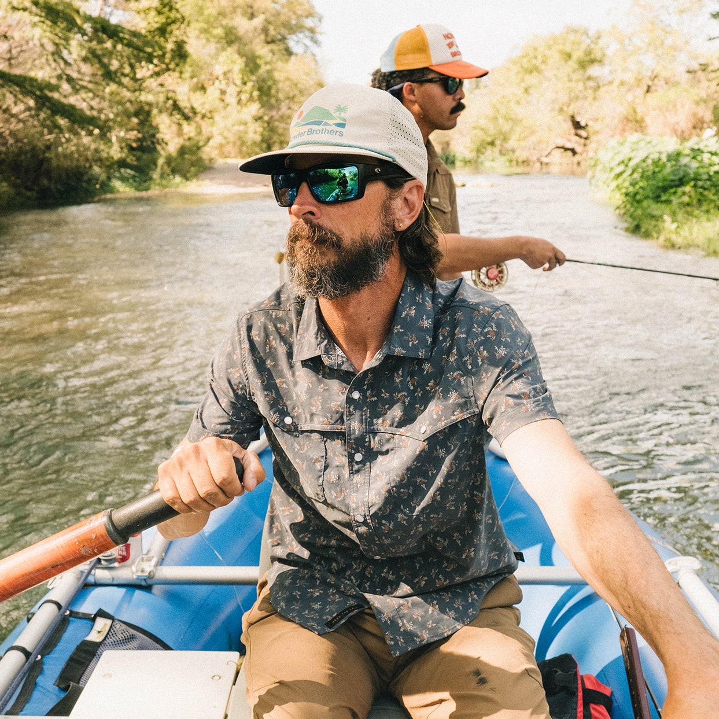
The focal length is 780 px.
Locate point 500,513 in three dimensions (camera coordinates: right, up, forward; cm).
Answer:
(50, -54, 274)

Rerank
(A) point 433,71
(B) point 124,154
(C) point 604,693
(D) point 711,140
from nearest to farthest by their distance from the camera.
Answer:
(C) point 604,693 → (A) point 433,71 → (D) point 711,140 → (B) point 124,154

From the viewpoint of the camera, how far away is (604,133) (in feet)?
78.4

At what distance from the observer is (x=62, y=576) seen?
2.04 meters

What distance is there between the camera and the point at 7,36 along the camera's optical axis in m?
12.1

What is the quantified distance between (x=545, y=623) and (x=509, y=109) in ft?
112

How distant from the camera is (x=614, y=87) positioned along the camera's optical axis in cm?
2634

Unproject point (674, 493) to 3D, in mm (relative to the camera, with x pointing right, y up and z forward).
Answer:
(1697, -720, 4201)

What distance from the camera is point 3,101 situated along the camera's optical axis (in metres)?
13.6

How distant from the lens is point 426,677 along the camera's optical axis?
56.9 inches

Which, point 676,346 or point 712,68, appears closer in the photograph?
point 676,346

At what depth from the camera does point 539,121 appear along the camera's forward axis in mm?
30590

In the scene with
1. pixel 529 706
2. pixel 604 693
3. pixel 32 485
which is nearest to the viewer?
pixel 529 706

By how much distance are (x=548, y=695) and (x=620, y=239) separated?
11457mm

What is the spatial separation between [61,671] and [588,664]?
126 centimetres

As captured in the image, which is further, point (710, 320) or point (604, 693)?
point (710, 320)

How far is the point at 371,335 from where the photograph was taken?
163 centimetres

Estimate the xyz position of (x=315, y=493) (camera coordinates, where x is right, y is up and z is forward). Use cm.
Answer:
(-9, -26, 153)

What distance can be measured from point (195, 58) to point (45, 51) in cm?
2128

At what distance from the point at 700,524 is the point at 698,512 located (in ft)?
0.45

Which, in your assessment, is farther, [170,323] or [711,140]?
[711,140]

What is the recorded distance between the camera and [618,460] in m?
4.63

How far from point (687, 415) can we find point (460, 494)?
14.4 feet
